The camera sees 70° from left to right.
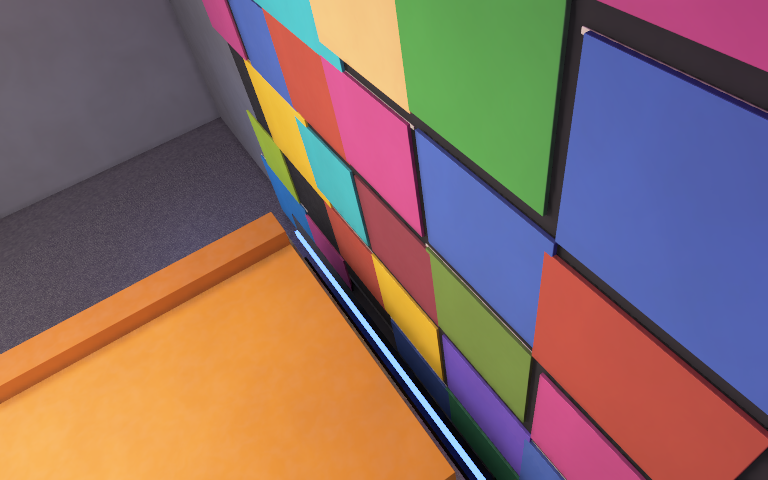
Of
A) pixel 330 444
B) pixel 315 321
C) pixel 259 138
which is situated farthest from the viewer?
pixel 259 138

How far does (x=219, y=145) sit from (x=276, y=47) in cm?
240.7

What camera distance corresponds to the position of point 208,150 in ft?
12.95

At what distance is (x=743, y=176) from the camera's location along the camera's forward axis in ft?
1.75

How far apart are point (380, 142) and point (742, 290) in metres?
0.89

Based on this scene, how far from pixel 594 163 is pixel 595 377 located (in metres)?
0.46

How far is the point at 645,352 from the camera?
82.1 cm

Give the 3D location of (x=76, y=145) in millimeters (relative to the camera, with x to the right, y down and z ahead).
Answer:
(-2094, -644, 3756)

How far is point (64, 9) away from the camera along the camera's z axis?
3.25 meters

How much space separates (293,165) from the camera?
249.1 cm

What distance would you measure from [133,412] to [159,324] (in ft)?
1.13

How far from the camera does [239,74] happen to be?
273.3 cm

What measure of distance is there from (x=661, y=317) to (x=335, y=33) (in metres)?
0.90

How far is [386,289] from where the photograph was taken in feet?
6.77

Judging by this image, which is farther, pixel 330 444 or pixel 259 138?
pixel 259 138

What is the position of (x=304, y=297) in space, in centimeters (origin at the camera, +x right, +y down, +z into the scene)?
(-29.7, 21.5, 205.9)

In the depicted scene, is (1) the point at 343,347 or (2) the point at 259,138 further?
(2) the point at 259,138

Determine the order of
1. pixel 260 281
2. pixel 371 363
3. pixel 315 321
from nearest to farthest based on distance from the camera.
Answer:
pixel 371 363 < pixel 315 321 < pixel 260 281

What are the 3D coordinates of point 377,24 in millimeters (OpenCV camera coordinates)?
(-12, -408, 1043)

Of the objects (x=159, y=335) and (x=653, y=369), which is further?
(x=159, y=335)

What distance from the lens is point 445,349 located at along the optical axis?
177.1 cm

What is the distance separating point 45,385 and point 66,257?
67.12 inches

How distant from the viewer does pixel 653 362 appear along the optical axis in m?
0.82
